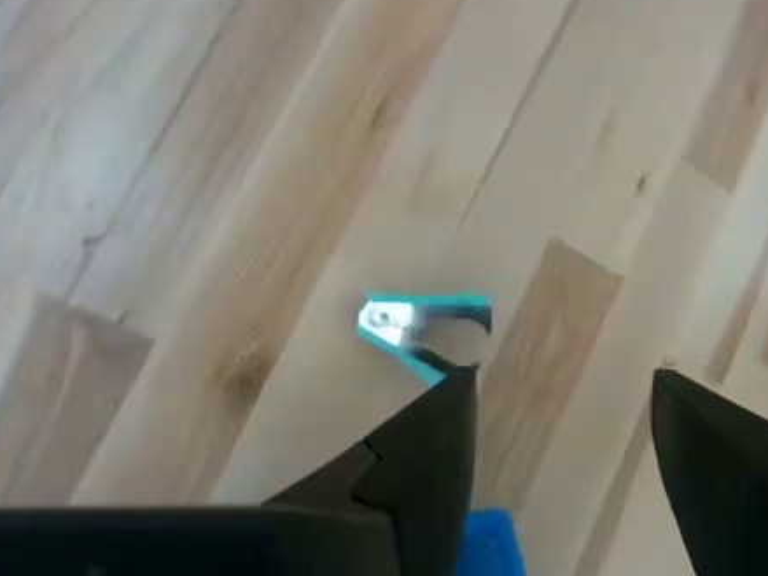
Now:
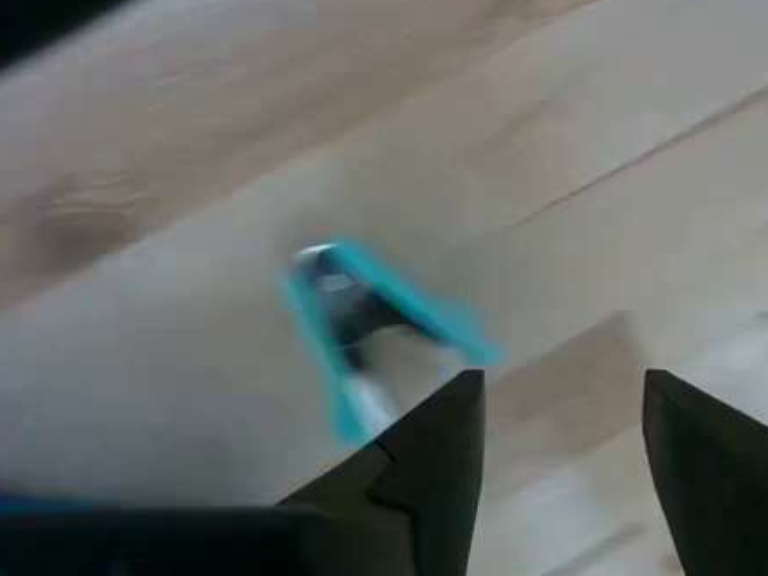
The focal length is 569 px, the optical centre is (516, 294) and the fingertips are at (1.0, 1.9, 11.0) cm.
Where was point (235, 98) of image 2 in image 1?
[278, 259]
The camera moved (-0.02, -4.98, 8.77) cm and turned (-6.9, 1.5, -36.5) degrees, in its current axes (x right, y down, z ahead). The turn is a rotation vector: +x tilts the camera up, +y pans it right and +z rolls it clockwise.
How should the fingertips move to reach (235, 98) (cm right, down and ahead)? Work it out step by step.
In image 1: (278, 259)
Lens distortion: small
With the camera's turn undone = (278, 259) rotated by (6.9, -1.5, 36.5) degrees = (346, 47)
Parallax in x = 346 - 235 = 111 px
Pixels from centre = 346 - 516 = -170 px
Depth = (focal length · move right - pixels from centre · move ahead) / parallax = (569 · (-0.02) - (-170) · 8.77) / 111 = (-11.38 - (-1490.9)) / 111 = 1479.52 / 111 = 13.3 cm
Right of the camera = (x - centre x) · depth / focal length = (235 - 516) · 13.3 / 569 = -6.6 cm
Down from the camera = (y - centre y) · depth / focal length = (98 - 294) · 13.3 / 569 = -4.6 cm
Offset = (right, down, depth) - fingertips = (-6.6, -4.6, 13.3) - (1.0, 1.9, 11.0) = (-7.6, -6.5, 2.3) cm
If I closed now, would that point be between the fingertips? no
